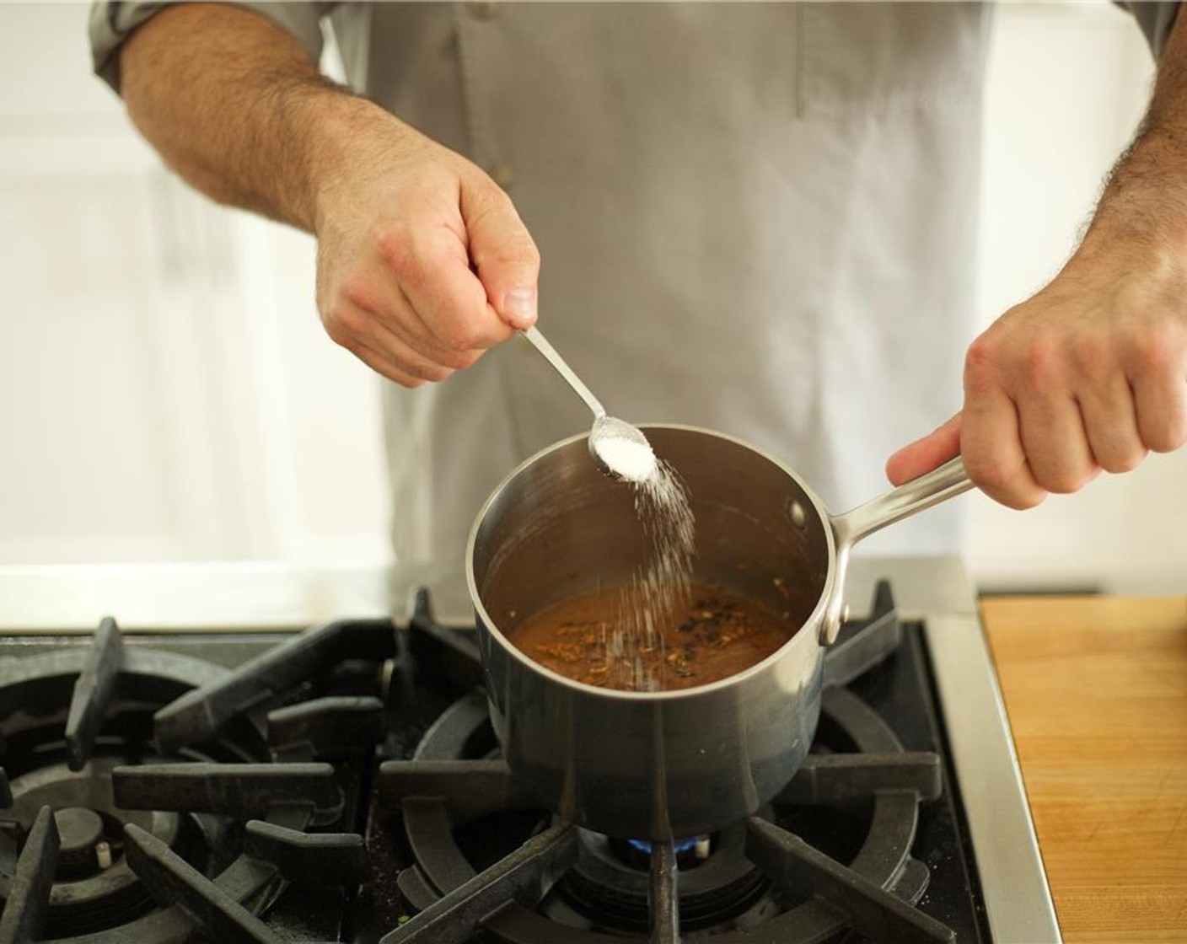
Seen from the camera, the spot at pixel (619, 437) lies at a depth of 40.3 in.
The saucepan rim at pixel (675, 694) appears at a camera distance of 35.0 in.
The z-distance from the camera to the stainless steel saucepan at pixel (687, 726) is 35.4 in.
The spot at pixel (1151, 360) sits 37.5 in from the camera.
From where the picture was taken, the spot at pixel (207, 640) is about 45.3 in away.
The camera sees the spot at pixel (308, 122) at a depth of 47.0 in.
